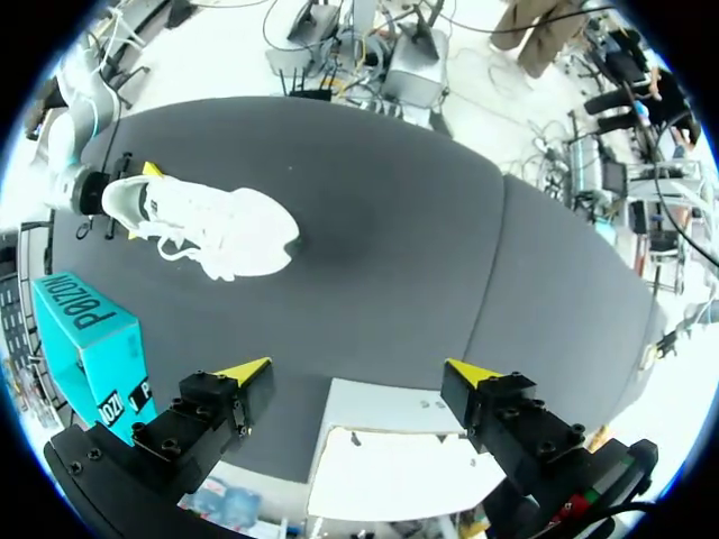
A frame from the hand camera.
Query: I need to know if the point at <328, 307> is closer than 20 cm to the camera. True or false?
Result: False.
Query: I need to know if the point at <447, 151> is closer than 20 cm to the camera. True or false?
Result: False.
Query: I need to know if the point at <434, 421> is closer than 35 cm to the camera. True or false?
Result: True.
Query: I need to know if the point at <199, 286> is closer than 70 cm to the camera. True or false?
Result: True.
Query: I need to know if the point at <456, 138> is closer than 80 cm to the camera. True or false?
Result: False.
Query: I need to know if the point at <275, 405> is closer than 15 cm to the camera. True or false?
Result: False.
